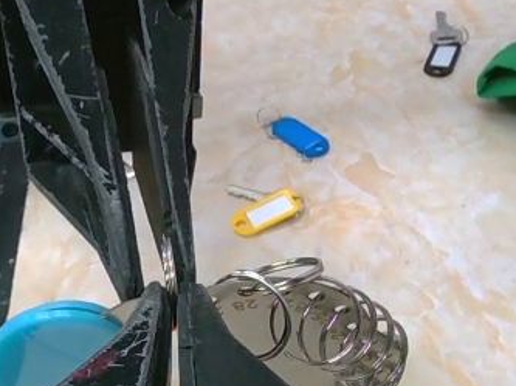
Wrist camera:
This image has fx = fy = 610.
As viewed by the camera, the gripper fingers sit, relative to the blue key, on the left.
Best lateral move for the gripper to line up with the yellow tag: right.
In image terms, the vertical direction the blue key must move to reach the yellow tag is down.
